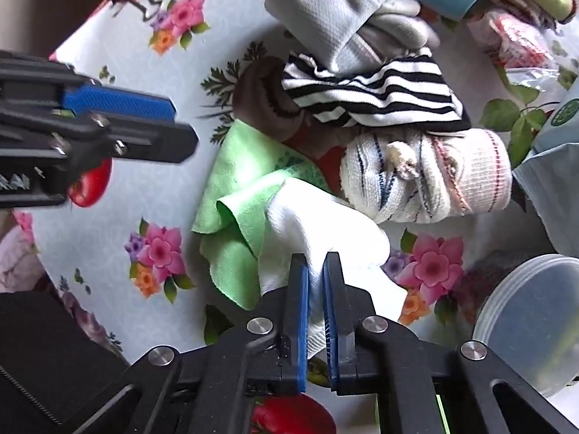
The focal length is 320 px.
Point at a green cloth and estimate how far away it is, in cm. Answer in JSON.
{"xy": [252, 166], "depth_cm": 17.1}
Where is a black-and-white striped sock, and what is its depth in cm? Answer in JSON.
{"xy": [410, 94], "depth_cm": 13.6}
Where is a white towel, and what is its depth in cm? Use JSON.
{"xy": [307, 221], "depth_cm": 12.3}
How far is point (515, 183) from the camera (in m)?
0.158
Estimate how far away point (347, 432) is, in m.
0.159
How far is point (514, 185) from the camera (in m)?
0.158
